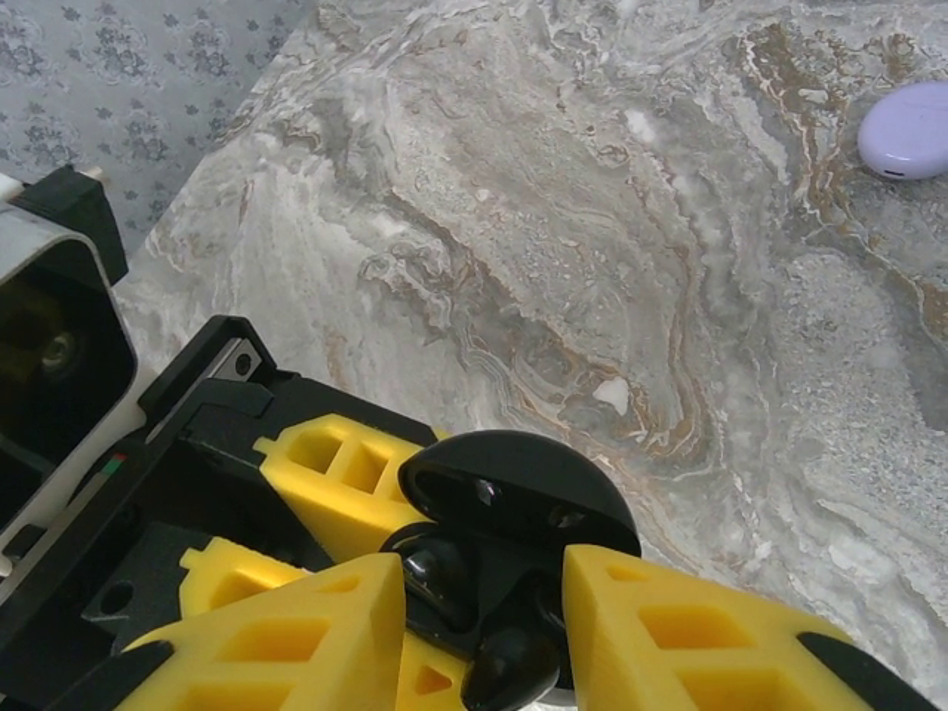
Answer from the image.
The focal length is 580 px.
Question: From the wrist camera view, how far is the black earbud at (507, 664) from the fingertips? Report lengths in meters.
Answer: 0.015 meters

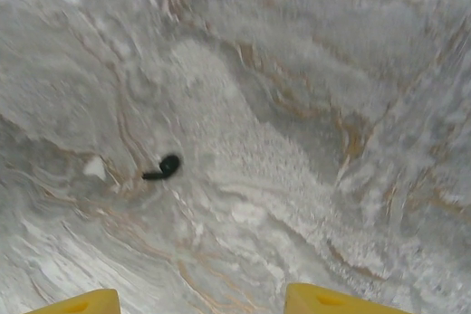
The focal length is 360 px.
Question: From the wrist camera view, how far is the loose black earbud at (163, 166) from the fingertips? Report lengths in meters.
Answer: 0.181 meters

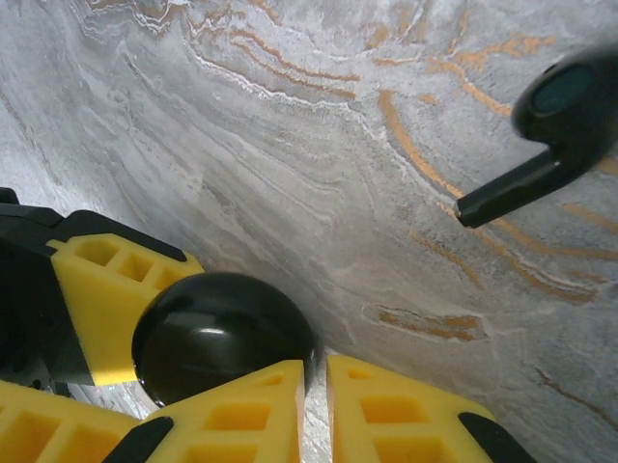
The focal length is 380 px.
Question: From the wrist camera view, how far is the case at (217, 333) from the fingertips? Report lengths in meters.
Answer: 0.026 meters

